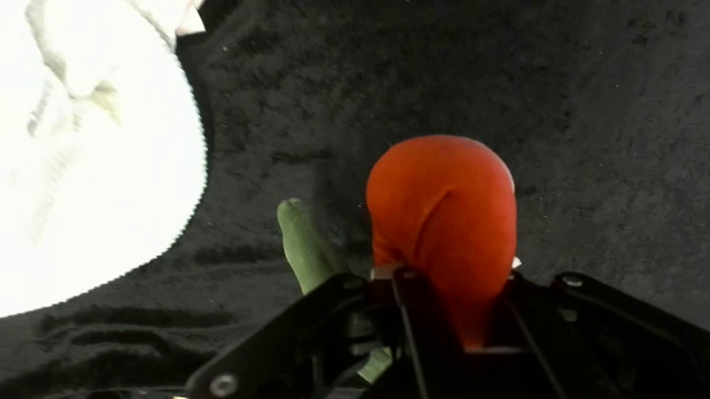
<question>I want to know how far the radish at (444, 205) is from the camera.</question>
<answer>5.0 in.</answer>
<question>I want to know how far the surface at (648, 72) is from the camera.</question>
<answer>11.9 in.</answer>
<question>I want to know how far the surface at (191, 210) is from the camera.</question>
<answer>12.1 in.</answer>
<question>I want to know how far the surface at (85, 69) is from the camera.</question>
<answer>9.2 in.</answer>
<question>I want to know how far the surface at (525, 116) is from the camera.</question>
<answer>12.2 in.</answer>
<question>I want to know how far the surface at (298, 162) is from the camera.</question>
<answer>12.3 in.</answer>
